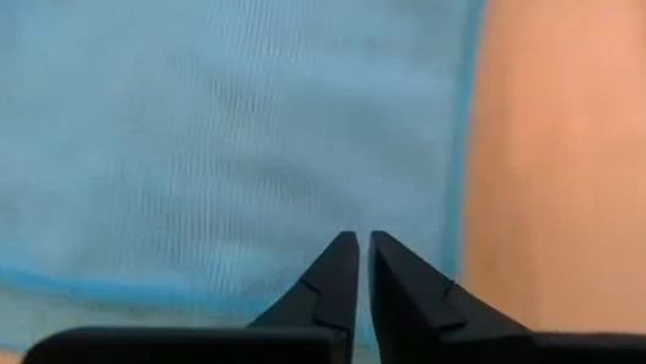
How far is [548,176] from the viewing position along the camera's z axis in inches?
4.98

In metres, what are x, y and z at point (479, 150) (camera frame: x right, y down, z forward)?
(0.050, -0.010, 0.127)

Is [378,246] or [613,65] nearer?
[378,246]

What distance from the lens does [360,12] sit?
13.2 centimetres

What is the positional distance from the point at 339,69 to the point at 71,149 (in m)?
0.09

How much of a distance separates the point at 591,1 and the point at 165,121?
14.6 cm

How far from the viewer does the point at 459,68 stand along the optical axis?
0.13 m

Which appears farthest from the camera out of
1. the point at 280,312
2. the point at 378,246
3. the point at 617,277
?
the point at 617,277

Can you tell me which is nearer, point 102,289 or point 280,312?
point 280,312

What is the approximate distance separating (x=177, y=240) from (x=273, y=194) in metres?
0.03

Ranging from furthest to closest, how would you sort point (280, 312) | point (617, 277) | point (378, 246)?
point (617, 277) → point (378, 246) → point (280, 312)

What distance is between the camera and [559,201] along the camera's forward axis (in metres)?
0.13

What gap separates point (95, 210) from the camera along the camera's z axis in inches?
4.95

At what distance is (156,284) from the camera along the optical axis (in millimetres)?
124

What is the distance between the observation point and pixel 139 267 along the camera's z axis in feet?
0.41

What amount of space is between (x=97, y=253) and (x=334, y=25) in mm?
106

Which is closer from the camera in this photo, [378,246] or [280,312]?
[280,312]

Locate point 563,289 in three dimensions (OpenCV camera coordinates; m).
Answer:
(0.076, 0.034, 0.124)

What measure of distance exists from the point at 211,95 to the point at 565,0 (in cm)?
12.2

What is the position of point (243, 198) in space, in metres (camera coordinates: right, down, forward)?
(-0.025, 0.005, 0.127)

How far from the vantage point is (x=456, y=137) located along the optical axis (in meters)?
0.13

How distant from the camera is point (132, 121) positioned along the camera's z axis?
0.13m

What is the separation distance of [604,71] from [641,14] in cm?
2.4
